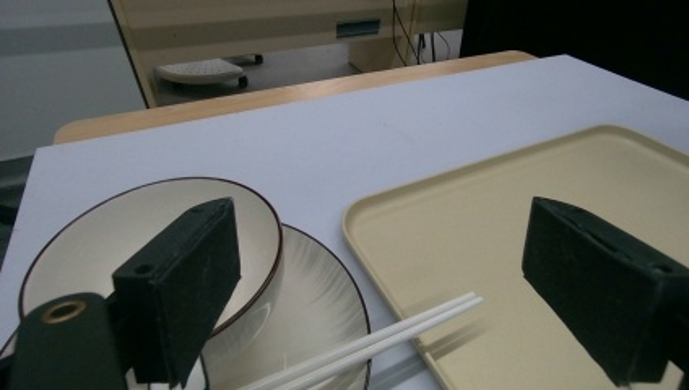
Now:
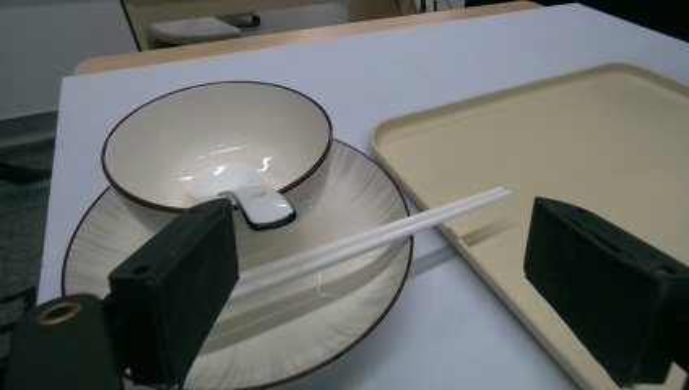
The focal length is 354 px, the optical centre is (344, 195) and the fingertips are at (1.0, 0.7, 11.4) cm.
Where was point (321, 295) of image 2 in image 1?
out of view
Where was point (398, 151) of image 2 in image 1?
[370, 236]
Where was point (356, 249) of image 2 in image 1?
[307, 381]
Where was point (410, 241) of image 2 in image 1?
[367, 365]
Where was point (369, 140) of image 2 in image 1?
[340, 223]
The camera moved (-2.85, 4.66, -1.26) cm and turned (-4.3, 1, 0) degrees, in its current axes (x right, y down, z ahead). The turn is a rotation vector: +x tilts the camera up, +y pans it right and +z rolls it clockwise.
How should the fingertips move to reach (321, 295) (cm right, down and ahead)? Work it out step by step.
Same point in image 1: out of view, so can't triangulate
Depth by eye ≈ 19.4 cm
Right of the camera = (x − centre x) × depth ÷ focal length = (321 − 344) × 19.4 ÷ 354 = -1.3 cm
Down from the camera = (y − centre y) × depth ÷ focal length = (295 − 195) × 19.4 ÷ 354 = 5.5 cm
Offset = (right, down, depth) − fingertips = (-1.3, 5.5, 19.4) − (1.0, 0.7, 11.4) = (-2.3, 4.8, 8.0) cm
Would the fingertips close on that exact spot? no
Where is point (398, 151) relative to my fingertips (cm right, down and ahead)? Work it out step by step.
Same point in image 1: (370, 236)
Lens distortion: small
With the camera's turn undone = (370, 236) rotated by (4.3, -1, 0) degrees = (364, 209)
Parallax in y = 209 − 151 = 58 px
Pixels from centre = 209 − 195 = 14 px
Depth = (focal length × move down − pixels from centre × move ahead) ÷ parallax = (354 × 4.66 − 14 × (-1.26)) ÷ 58 = (1649.64 − (-17.64)) ÷ 58 = 1667.28 ÷ 58 = 28.7 cm
Right of the camera = (x − centre x) × depth ÷ focal length = (398 − 344) × 28.7 ÷ 354 = 4.4 cm
Down from the camera = (y − centre y) × depth ÷ focal length = (151 − 195) × 28.7 ÷ 354 = -3.6 cm
Offset = (right, down, depth) − fingertips = (4.4, -3.6, 28.7) − (1.0, 0.7, 11.4) = (3.4, -4.3, 17.3) cm
Would the fingertips close on that exact spot? no
